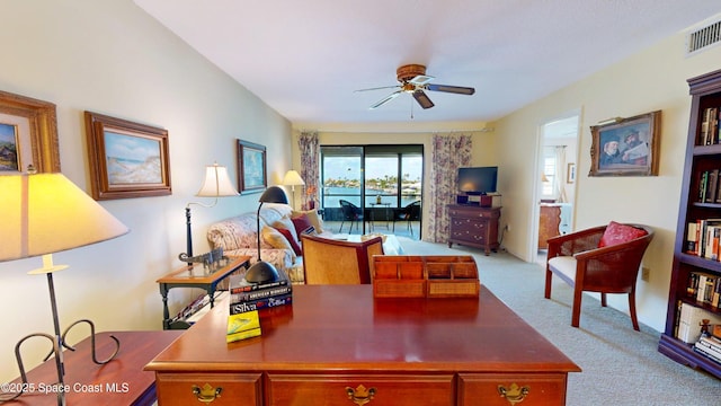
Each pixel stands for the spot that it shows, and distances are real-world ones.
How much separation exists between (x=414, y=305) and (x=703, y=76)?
2409mm

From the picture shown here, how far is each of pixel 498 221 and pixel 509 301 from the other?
2418 millimetres

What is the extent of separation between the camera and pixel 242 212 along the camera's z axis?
12.0 feet

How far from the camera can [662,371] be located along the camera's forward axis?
6.49 feet

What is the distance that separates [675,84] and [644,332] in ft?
6.88

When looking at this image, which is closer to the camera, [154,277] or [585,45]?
[154,277]

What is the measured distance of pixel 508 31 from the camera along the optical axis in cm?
221

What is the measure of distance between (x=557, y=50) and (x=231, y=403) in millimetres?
3349

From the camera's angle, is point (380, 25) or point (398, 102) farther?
point (398, 102)

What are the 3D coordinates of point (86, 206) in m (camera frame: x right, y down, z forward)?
(-0.78, 0.01, 0.82)

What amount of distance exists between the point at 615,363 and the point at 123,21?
13.3 feet

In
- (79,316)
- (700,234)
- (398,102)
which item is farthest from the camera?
(398,102)

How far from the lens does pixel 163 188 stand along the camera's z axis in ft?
7.00

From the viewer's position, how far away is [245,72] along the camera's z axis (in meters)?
3.08

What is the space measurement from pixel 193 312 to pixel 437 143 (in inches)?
197

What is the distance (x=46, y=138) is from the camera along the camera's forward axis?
1365 millimetres

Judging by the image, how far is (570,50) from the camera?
2561 millimetres

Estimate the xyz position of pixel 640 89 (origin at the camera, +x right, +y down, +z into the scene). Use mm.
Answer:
(2583, -1045, 2645)

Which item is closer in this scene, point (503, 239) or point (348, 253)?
point (348, 253)

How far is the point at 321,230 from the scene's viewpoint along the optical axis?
14.5 feet

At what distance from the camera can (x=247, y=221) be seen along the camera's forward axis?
317cm

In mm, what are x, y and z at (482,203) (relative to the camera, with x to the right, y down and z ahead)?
(2161, 10, 5066)

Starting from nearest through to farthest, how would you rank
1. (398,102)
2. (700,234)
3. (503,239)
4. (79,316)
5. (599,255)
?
(79,316), (700,234), (599,255), (398,102), (503,239)
